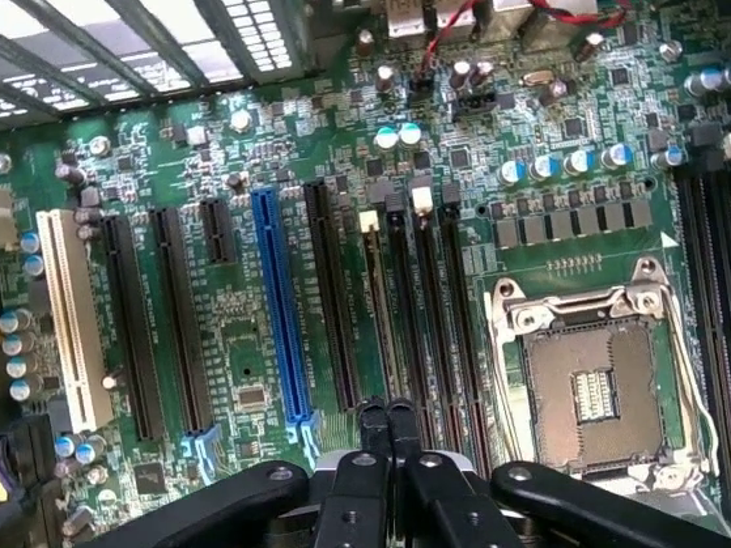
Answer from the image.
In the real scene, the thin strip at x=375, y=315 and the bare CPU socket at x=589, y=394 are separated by 9 cm, point to point.
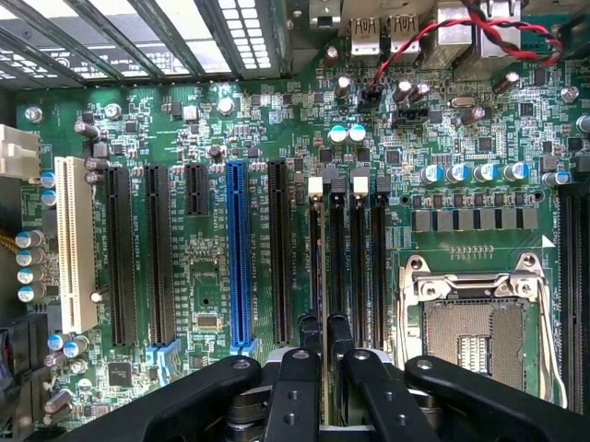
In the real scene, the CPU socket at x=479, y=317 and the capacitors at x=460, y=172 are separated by 7 cm, point to point.
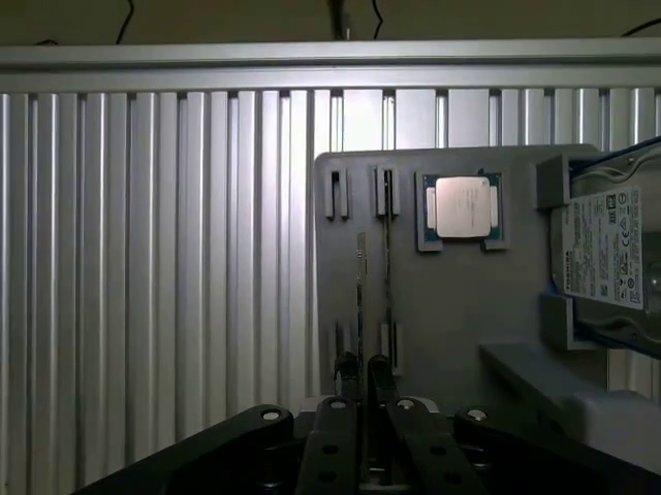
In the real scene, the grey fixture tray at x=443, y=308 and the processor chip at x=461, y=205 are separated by 8 cm, point to point.
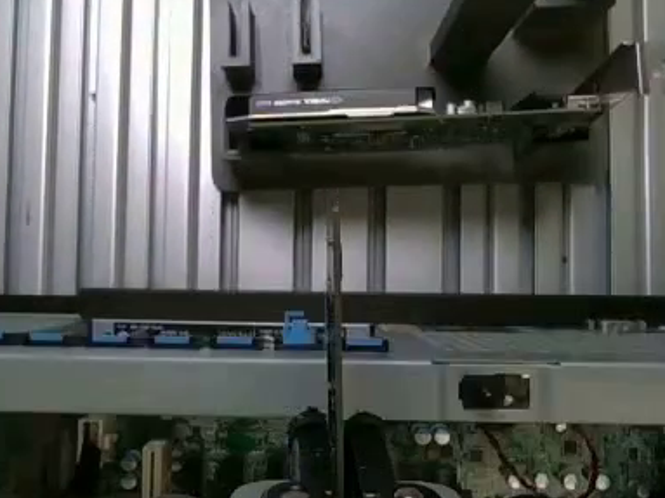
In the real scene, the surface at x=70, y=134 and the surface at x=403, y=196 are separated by 18 cm, point to point.
